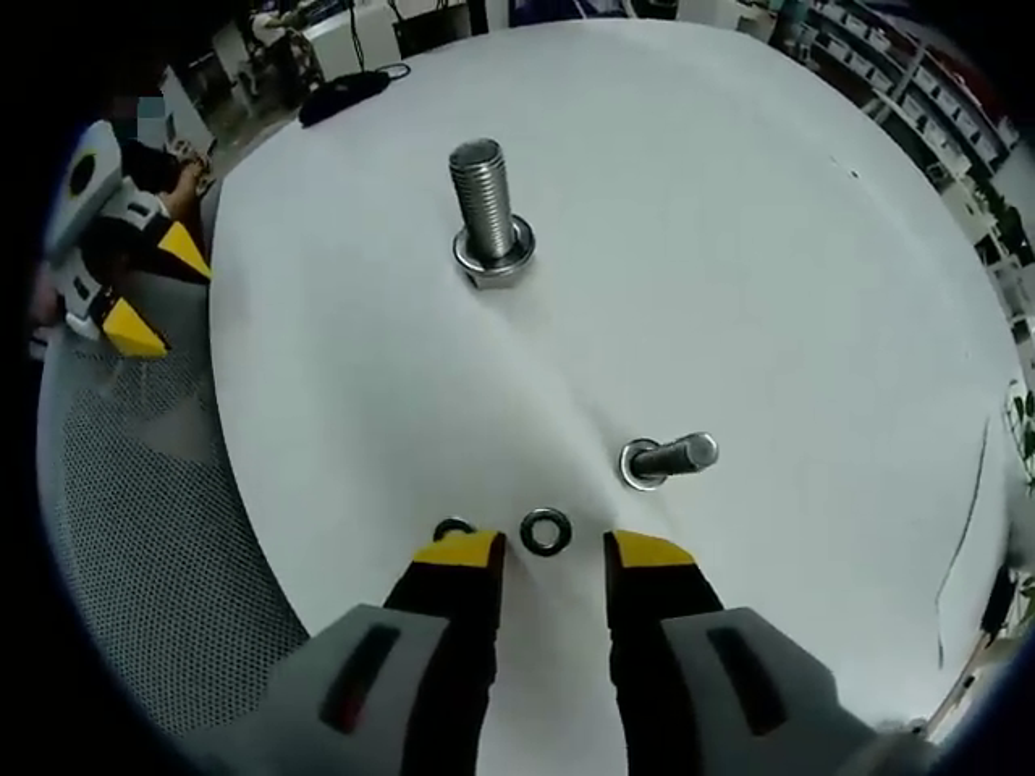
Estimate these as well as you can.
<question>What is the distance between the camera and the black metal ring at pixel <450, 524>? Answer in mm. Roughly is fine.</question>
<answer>I'd estimate 127 mm.</answer>
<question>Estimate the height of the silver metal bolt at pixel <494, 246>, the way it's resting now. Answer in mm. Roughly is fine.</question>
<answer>It stands 68 mm high.</answer>
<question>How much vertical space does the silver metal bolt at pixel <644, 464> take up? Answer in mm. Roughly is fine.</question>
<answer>It stands 60 mm high.</answer>
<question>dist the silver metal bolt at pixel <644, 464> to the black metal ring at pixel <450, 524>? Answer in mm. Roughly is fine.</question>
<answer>Approximately 79 mm.</answer>
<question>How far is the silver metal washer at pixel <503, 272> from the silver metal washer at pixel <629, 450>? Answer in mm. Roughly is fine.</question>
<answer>Estimated: 91 mm.</answer>
